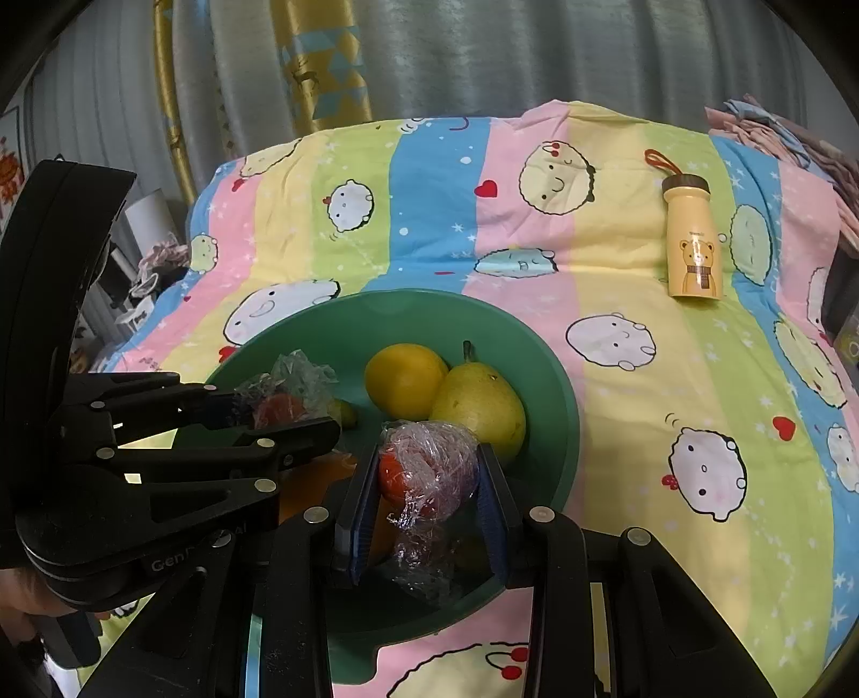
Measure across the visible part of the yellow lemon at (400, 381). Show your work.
Actual size: about 4.9 cm
Edge pixels: (387, 414), (417, 344)
Size in pixels = sqrt((417 - 387)^2 + (414 - 344)^2) = 76 px
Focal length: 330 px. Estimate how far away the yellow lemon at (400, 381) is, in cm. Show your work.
Distance = focal length * actual size / size in pixels = 330 * 4.9 / 76 = 21.3 cm
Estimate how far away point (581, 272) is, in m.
0.365
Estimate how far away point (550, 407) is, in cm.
14.9
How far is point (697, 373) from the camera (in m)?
0.209
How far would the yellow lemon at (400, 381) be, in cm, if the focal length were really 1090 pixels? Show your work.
Distance = focal length * actual size / size in pixels = 1090 * 4.9 / 76 = 70.3 cm
